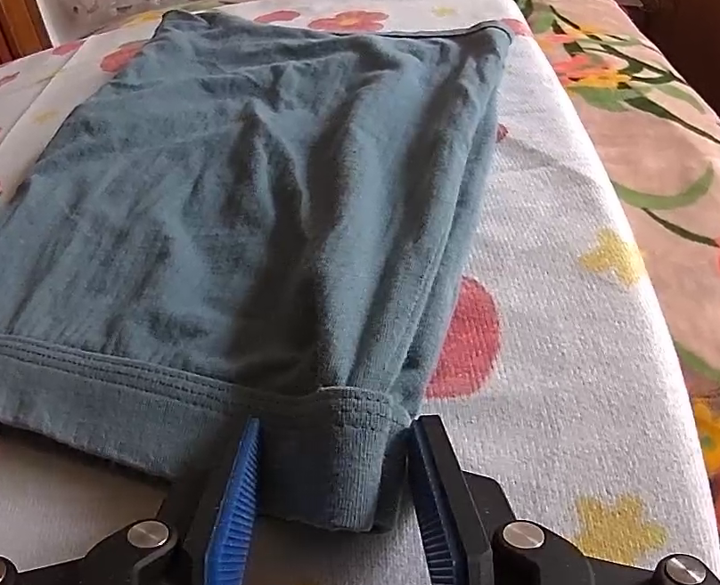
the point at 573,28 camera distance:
114 centimeters
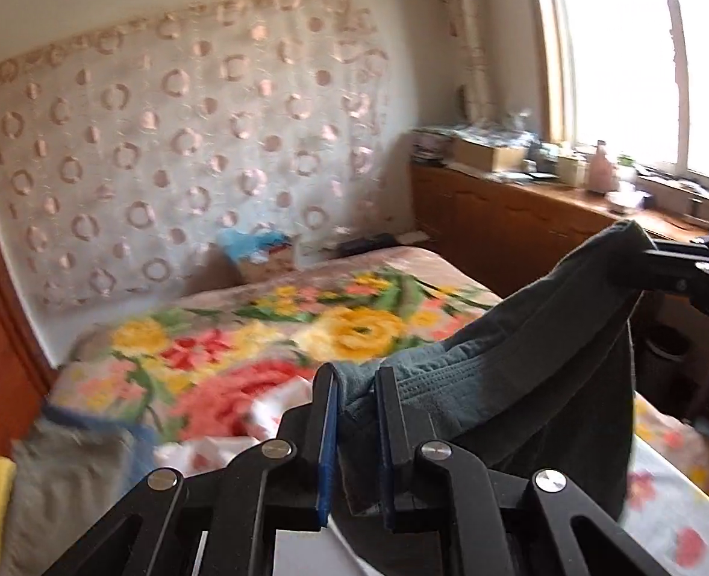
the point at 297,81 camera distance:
184 centimeters
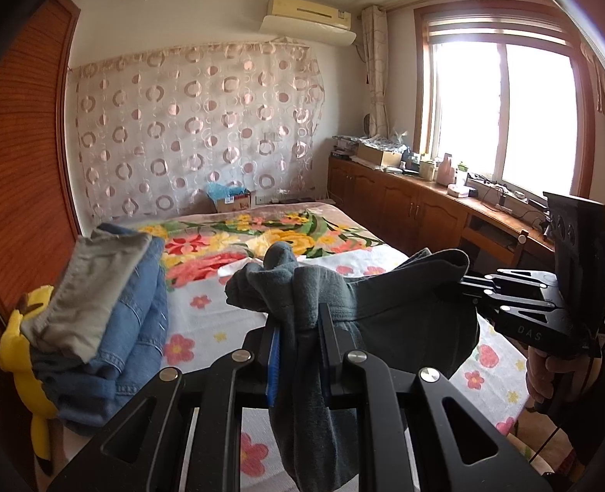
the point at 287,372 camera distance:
9 centimeters
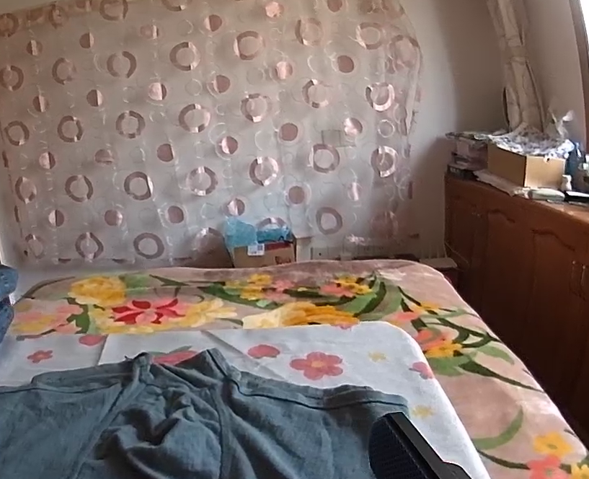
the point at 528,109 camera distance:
198 centimeters
